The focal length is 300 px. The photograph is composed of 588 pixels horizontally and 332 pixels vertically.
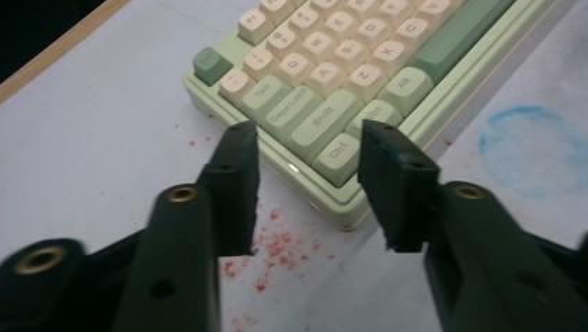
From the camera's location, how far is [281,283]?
5.67 inches

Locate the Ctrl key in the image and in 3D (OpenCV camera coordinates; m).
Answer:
[338,151], at (0.020, -0.006, 0.136)

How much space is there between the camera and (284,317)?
13.6 centimetres

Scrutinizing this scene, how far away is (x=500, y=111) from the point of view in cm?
15.4

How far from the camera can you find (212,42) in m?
0.251

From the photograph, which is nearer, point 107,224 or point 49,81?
point 107,224

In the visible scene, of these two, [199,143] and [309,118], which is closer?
[309,118]

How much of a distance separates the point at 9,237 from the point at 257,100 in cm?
20.5

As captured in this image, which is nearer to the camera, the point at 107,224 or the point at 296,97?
the point at 296,97

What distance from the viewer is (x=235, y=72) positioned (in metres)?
0.171

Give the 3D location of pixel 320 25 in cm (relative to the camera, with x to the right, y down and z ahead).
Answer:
(1.6, -8.3, 17.9)

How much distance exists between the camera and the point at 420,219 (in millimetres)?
80

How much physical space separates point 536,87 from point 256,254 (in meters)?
0.168

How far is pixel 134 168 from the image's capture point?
0.682 feet

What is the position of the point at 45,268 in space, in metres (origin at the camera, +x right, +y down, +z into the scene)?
(-0.045, 0.019, 0.055)

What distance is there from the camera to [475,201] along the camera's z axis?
0.072 meters

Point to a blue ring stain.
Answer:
(535, 149)

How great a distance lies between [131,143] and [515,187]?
23.7 cm

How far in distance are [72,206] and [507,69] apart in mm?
284
